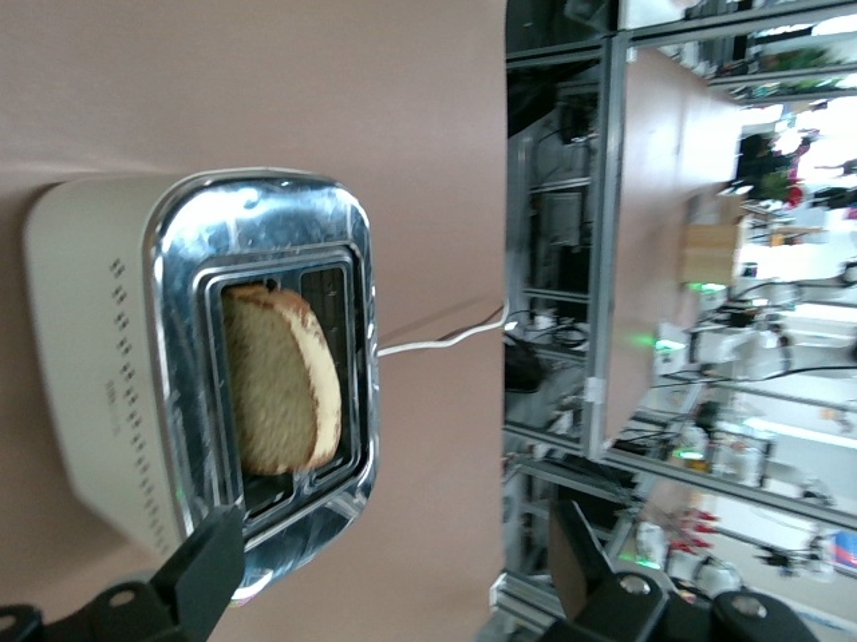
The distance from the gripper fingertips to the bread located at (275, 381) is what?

Distance from the claw tips to the bread located at (275, 381) is estimated at 5.3 inches.

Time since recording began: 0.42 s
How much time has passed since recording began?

0.42 s

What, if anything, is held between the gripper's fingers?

Nothing; the gripper is open.

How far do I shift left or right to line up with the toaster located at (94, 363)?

Taken left-right from the claw, the toaster located at (94, 363) is located 6.9 inches to the left.

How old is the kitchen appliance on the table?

Can't tell from the photo.

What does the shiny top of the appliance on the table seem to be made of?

Polished metal, likely chrome or steel.

